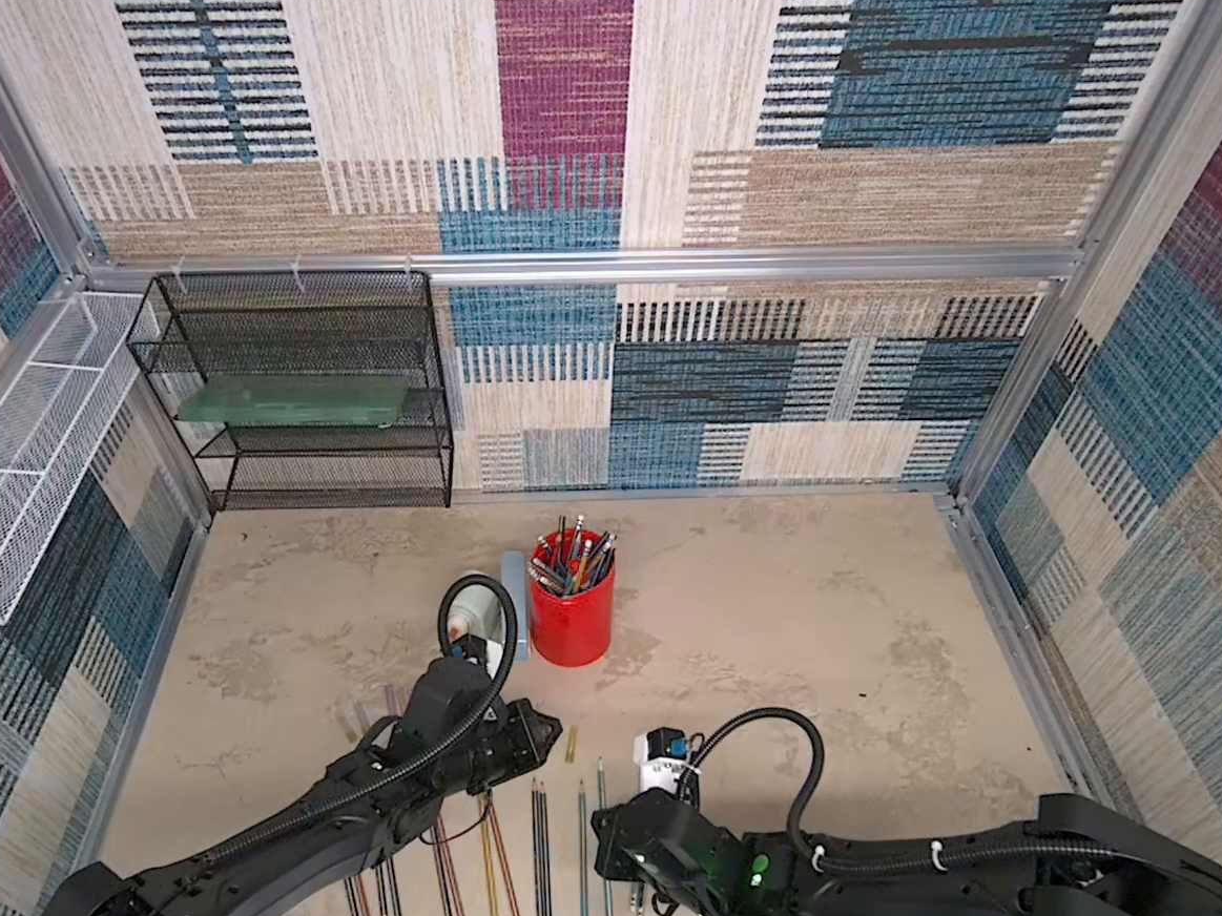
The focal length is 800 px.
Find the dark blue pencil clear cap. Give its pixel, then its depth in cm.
(533, 783), 94.2 cm
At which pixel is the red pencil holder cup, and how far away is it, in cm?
(572, 569), 96.4 cm
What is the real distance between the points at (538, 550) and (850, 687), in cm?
43.6
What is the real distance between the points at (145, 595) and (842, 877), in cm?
96.2
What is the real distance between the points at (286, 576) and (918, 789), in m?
0.873
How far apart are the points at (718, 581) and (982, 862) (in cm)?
64.3
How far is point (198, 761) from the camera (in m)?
0.956
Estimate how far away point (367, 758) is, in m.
0.656
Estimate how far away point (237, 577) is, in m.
1.142
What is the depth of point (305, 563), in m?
1.162
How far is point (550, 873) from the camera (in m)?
0.873
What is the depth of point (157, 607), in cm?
114.4
